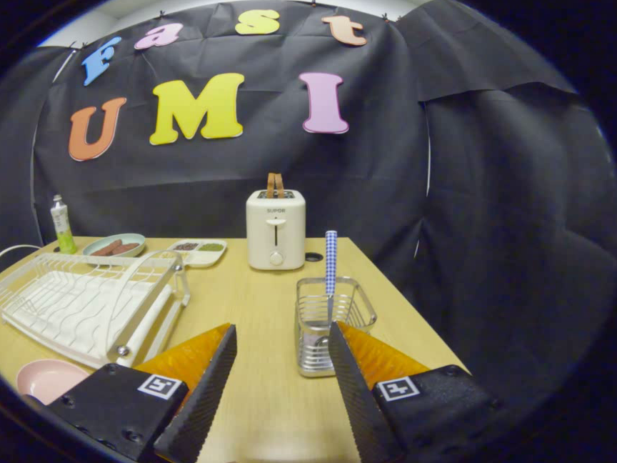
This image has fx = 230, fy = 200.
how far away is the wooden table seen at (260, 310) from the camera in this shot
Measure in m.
approximately 0.347 m

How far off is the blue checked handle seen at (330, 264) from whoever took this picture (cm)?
approximately 24.6 cm

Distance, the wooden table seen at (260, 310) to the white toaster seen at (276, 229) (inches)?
approximately 7.0 in

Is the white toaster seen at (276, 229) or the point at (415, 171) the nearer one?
the white toaster seen at (276, 229)

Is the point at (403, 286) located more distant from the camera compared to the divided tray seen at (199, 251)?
yep

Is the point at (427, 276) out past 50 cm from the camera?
yep

